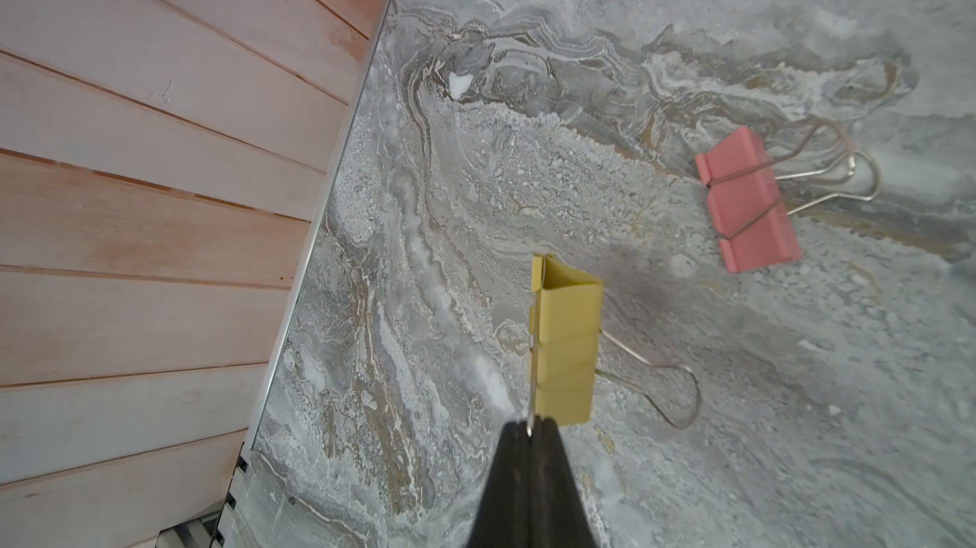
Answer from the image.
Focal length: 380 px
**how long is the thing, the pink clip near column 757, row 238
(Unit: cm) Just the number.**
5.0

